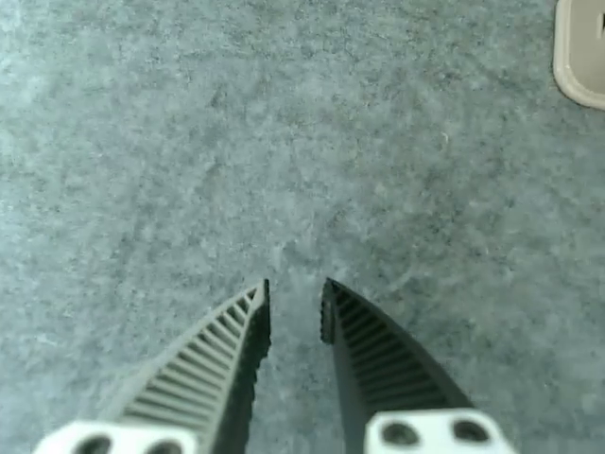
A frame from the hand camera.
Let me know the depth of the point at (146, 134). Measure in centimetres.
Around 18.5 cm.
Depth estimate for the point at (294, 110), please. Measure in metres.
Its depth is about 0.197 m.
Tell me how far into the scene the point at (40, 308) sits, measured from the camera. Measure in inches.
It's about 6.5 in away.
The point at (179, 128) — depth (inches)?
Somewhere near 7.4 in.
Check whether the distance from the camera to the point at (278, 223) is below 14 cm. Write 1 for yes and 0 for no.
0
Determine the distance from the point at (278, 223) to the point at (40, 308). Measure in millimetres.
roughly 98 mm
